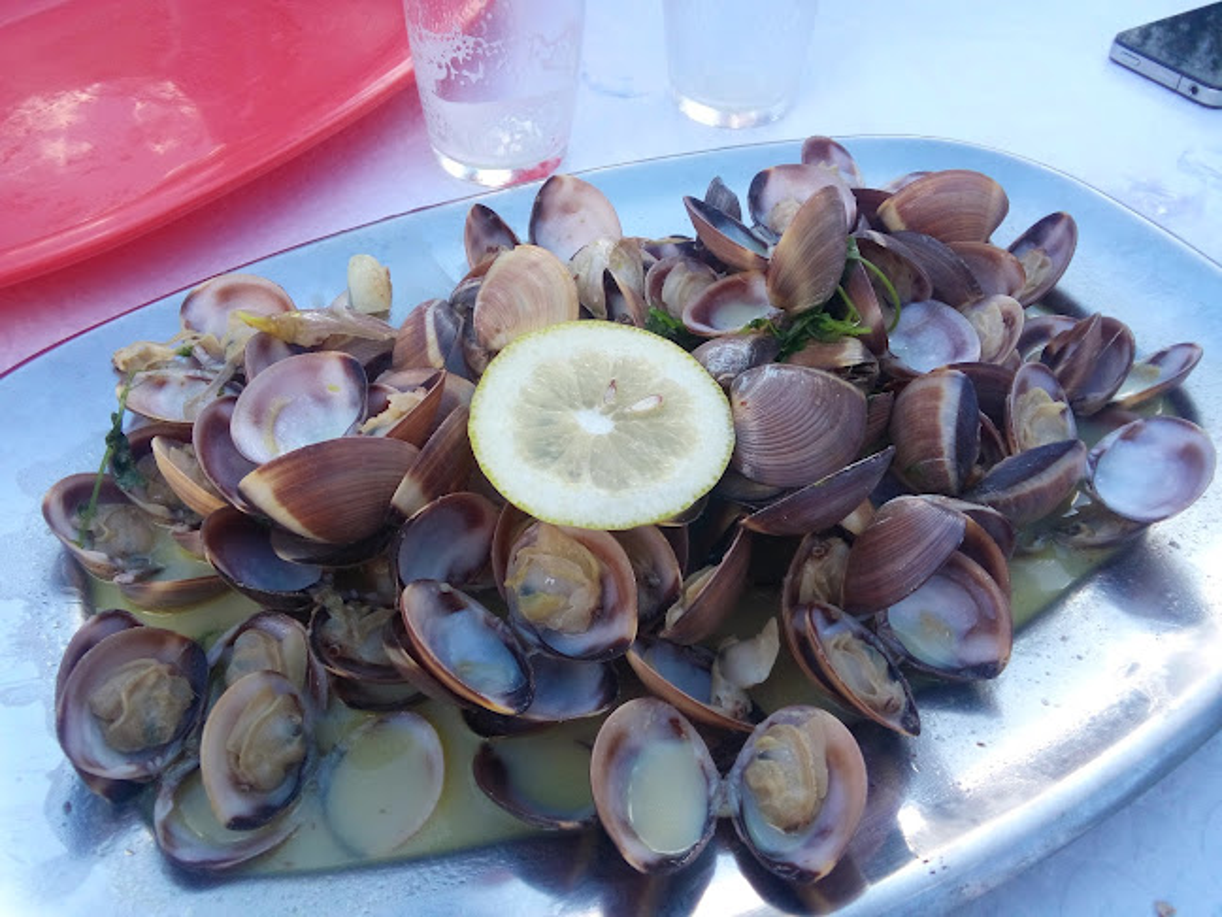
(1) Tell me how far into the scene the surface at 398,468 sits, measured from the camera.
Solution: 29 centimetres from the camera.
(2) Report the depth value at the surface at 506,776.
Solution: Looks like 28 centimetres.
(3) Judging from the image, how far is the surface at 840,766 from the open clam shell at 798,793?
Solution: Around 1 centimetre.
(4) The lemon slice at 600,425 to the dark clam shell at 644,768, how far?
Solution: It's about 7 centimetres.
